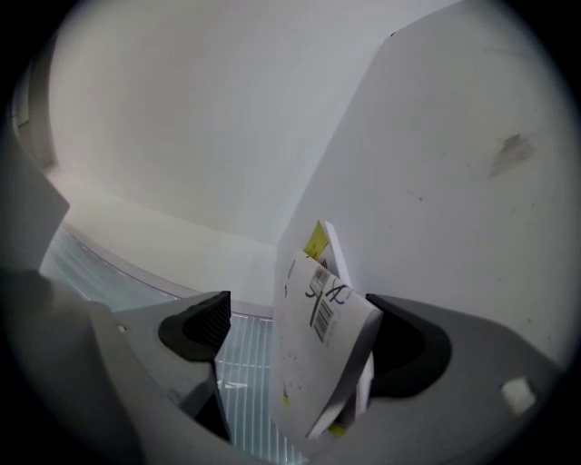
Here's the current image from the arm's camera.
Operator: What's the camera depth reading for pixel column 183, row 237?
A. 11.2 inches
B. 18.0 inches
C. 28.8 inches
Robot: B
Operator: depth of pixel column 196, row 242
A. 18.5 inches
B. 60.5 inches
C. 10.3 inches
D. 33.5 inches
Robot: A
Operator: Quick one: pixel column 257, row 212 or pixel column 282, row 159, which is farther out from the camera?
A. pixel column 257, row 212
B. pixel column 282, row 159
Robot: A
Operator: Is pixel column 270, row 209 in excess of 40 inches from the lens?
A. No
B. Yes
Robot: A
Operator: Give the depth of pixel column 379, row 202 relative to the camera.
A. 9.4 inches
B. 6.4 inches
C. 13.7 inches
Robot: B
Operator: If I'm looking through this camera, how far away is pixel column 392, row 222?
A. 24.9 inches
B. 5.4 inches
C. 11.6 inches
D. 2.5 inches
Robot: B
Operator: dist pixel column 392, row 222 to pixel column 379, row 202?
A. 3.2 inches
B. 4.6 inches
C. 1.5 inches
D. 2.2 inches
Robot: C
